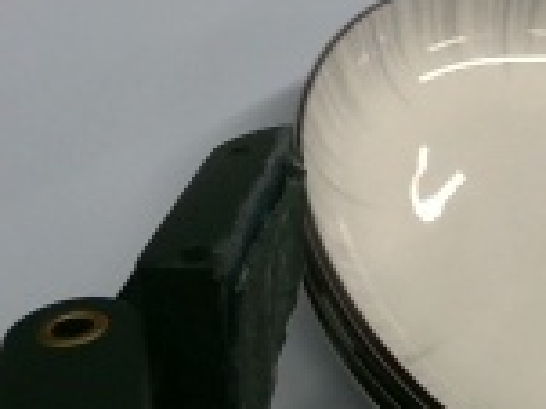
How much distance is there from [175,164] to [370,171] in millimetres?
64

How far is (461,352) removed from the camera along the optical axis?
209 millimetres

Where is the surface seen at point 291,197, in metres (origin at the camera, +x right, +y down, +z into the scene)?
(0.002, -0.001, 0.094)

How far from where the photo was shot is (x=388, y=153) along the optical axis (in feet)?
0.801

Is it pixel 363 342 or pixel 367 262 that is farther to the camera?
pixel 367 262

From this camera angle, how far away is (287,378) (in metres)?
0.222

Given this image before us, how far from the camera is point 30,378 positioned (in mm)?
67

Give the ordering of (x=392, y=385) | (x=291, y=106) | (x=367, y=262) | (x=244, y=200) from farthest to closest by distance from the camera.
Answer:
(x=291, y=106), (x=367, y=262), (x=392, y=385), (x=244, y=200)

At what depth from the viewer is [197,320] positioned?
74mm

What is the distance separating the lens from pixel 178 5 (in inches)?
12.01

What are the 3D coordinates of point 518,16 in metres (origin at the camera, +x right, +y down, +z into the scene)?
(0.088, -0.068, 0.269)

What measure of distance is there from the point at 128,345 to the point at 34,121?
0.671 feet

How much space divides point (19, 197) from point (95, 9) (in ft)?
0.289

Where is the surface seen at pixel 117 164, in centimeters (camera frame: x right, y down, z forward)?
(-4.7, -1.3, 25.5)

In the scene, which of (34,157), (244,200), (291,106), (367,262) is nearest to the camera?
(244,200)

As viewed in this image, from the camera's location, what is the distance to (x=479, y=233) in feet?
0.783

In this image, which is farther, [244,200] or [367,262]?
[367,262]

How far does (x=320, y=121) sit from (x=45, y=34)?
0.116m

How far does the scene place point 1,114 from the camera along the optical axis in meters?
0.260

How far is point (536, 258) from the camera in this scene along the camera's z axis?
0.237 meters

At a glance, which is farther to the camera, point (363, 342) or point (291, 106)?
point (291, 106)

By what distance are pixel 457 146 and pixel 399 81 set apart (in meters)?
0.029

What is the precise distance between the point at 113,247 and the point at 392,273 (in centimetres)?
8.0
